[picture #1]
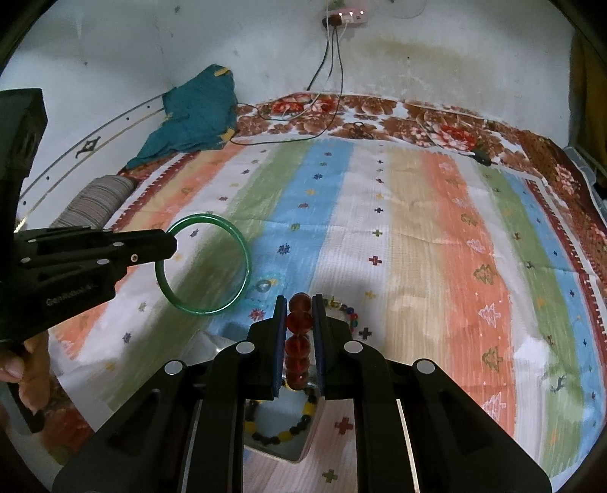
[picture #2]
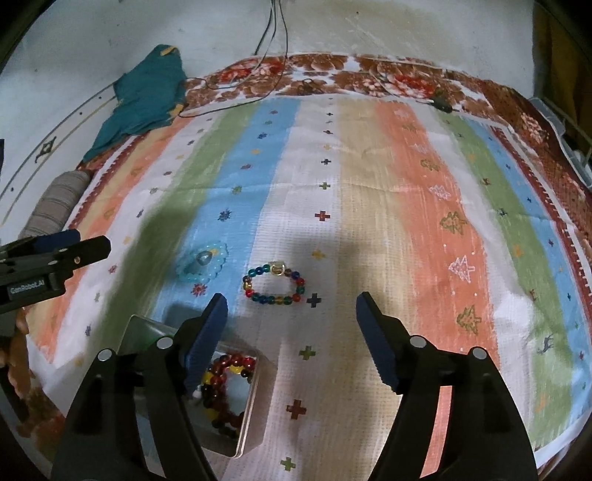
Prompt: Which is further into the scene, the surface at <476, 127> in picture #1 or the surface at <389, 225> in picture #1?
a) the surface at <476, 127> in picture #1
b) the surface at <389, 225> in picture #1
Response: a

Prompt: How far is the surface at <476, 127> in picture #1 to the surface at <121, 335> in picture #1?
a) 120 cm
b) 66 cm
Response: a

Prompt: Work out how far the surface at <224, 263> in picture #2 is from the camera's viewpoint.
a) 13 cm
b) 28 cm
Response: b

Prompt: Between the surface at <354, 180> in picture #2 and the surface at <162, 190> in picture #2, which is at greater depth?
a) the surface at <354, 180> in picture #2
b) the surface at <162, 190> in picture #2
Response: b

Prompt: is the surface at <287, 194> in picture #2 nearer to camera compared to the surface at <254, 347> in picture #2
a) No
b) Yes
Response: a

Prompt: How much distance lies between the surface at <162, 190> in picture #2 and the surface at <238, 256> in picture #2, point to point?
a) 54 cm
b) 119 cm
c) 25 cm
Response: c

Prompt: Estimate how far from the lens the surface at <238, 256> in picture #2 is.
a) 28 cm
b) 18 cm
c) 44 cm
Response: a

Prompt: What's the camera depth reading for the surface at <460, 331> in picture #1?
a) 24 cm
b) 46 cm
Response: a

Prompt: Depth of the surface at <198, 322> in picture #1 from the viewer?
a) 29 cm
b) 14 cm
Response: a

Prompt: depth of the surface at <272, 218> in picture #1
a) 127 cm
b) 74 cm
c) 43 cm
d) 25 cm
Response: c

